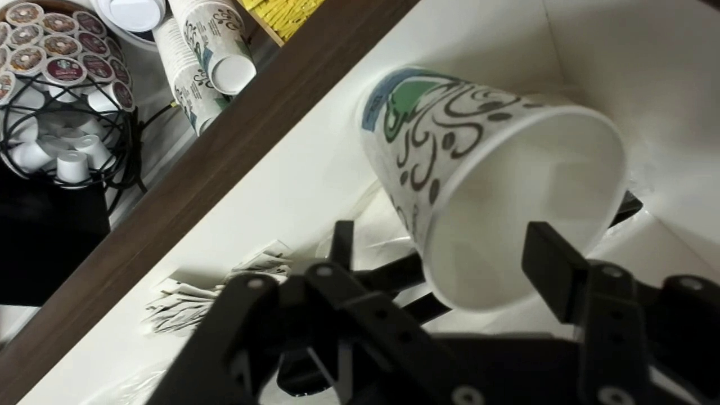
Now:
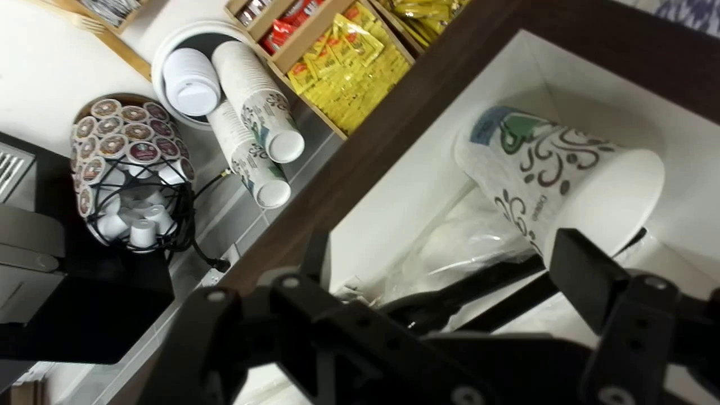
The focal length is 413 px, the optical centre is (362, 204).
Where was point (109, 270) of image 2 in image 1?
[31, 207]
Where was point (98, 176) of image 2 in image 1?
[6, 95]
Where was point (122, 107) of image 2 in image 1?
[45, 14]
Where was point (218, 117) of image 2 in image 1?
[163, 35]
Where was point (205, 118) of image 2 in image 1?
[149, 36]
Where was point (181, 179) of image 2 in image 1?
[114, 106]
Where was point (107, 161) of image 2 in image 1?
[18, 78]
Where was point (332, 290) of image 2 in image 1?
[248, 257]
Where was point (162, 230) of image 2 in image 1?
[96, 165]
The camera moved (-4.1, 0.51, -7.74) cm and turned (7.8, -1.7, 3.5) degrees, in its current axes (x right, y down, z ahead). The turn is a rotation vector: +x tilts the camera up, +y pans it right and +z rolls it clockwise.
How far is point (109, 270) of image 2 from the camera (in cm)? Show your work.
In image 1: (31, 207)
Lens distortion: small
Without the rotation = (31, 207) rotated by (-7.8, 1.7, -3.5) degrees = (49, 283)
Parallax in x = 49 - 109 = -60 px
Pixels from centre = 49 - 362 = -313 px
Depth = (focal length * move right - pixels from centre * move ahead) / parallax = (413 * (-4.1) - (-313) * (-7.74)) / (-60) = (-1693.3 - 2422.62) / (-60) = -4115.92 / (-60) = 68.6 cm
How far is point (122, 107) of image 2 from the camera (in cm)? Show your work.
In image 1: (45, 14)
Lens distortion: small
Without the rotation = (45, 14) rotated by (-7.8, 1.7, -3.5) degrees = (70, 99)
Parallax in x = 70 - 122 = -52 px
Pixels from centre = 70 - 362 = -292 px
Depth = (focal length * move right - pixels from centre * move ahead) / parallax = (413 * (-4.1) - (-292) * (-7.74)) / (-52) = (-1693.3 - 2260.08) / (-52) = -3953.38 / (-52) = 76.0 cm
